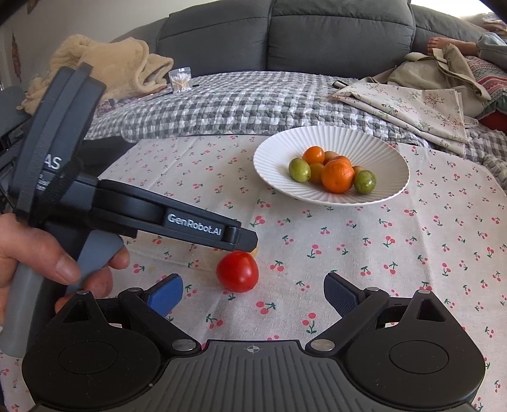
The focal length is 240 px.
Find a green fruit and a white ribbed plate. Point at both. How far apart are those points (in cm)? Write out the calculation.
Green fruit: at (300, 172), depth ~ 28.7 cm
White ribbed plate: at (365, 151), depth ~ 33.0 cm
Gap across the image ~ 12.6 cm
Depth gap = 33.0 - 28.7 = 4.3 cm
Total distance = sqrt(gap across the image**2 + depth gap**2) = sqrt(12.6**2 + 4.3**2) = 13.3 cm
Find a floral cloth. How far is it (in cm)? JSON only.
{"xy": [439, 236], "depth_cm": 22.1}
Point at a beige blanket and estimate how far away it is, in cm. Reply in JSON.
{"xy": [125, 66], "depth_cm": 85.3}
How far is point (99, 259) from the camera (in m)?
0.12
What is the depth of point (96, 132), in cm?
62.3
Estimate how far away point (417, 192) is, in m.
0.28
